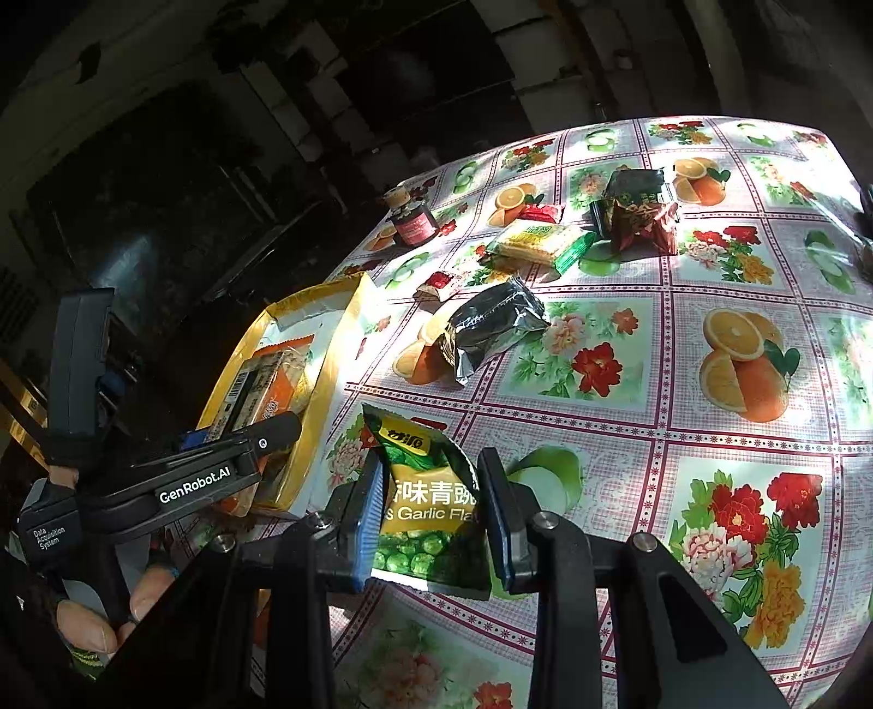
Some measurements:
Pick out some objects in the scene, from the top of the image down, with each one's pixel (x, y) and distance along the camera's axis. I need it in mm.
dark brown snack bag: [634, 204], 252 mm
small red candy packet: [548, 213], 329 mm
dark glass jar: [415, 224], 440 mm
black foil packet: [496, 318], 241 mm
orange snack package: [274, 382], 185 mm

